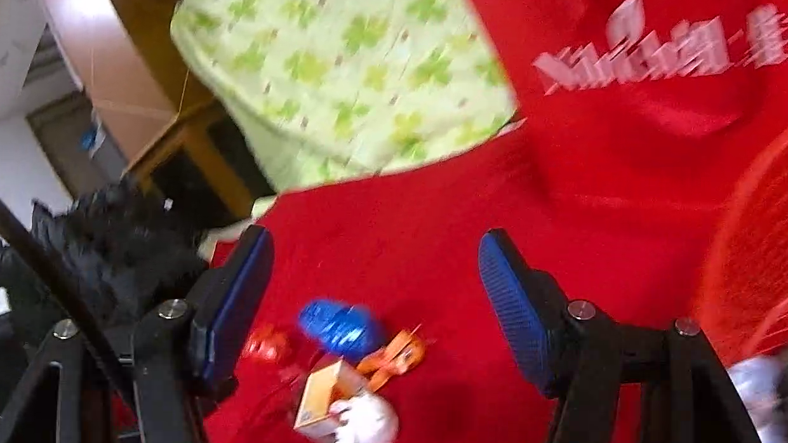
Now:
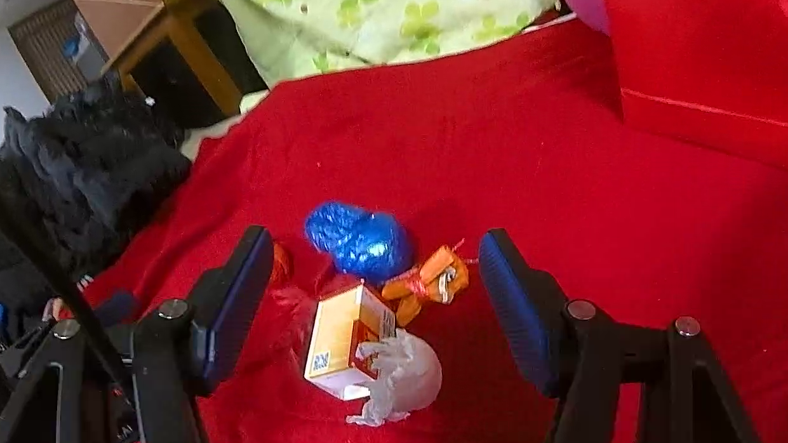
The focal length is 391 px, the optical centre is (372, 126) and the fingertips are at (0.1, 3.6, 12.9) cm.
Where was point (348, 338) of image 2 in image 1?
[327, 398]
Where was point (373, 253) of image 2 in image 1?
[351, 337]
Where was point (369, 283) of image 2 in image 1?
[348, 360]
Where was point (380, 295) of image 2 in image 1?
[355, 369]
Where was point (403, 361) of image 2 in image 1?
[363, 412]
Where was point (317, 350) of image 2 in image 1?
[305, 407]
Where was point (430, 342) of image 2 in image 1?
[393, 403]
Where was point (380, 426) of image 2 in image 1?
out of view
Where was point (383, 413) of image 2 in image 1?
out of view
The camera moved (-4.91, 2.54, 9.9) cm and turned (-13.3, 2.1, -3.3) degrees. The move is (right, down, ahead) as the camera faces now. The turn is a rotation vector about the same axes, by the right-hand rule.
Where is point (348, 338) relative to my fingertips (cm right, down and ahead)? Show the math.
Same point in image 1: (327, 398)
Lens distortion: too large to triangulate
Estimated depth ≈ 24.3 cm
Right of the camera ≈ -1.7 cm
Down from the camera ≈ 14.7 cm
Offset = (right, down, depth) - fingertips = (-1.7, 14.7, 24.3) - (0.1, 3.6, 12.9) = (-1.8, 11.1, 11.4) cm
Between the fingers? no
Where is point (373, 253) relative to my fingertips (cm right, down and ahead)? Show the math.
Same point in image 1: (351, 337)
Lens distortion: too large to triangulate
Estimated depth ≈ 31.5 cm
Right of the camera ≈ 0.1 cm
Down from the camera ≈ 10.6 cm
Offset = (right, down, depth) - fingertips = (0.1, 10.6, 31.5) - (0.1, 3.6, 12.9) = (0.0, 7.0, 18.6) cm
Between the fingers? no
